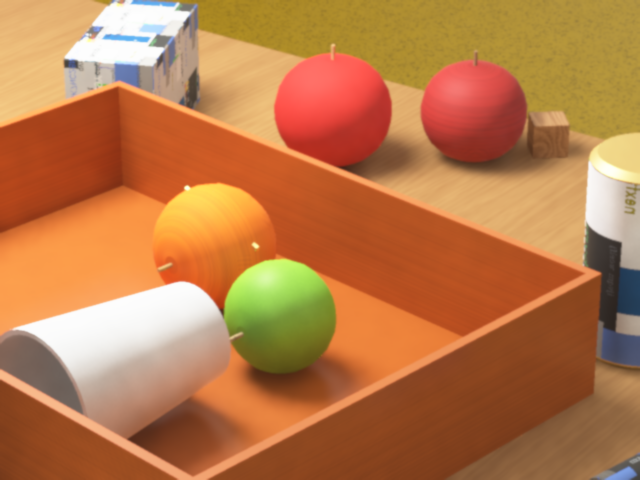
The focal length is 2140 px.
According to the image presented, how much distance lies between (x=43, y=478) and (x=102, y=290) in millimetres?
257

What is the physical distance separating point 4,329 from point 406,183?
1.061 ft

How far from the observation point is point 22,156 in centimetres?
136.6

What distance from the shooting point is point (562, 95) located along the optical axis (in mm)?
3821

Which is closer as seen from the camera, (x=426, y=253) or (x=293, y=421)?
(x=293, y=421)

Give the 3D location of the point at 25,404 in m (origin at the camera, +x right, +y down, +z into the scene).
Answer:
(-0.144, 0.081, 1.050)

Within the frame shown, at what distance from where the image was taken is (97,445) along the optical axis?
1.02 metres

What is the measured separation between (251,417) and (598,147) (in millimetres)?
245

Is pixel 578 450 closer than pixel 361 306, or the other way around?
pixel 578 450

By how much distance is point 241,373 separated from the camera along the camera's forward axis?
121.0 cm

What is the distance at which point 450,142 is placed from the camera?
1453mm

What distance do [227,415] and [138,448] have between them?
0.562 feet

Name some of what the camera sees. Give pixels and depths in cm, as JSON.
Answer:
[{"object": "cube", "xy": [548, 135], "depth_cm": 147.9}]

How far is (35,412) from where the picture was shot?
1046 mm

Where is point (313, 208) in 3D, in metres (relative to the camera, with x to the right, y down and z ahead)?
(-0.004, -0.019, 1.307)

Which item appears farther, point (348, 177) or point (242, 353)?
point (348, 177)

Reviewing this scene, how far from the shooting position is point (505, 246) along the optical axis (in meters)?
1.20

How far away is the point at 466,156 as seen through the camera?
1459 millimetres
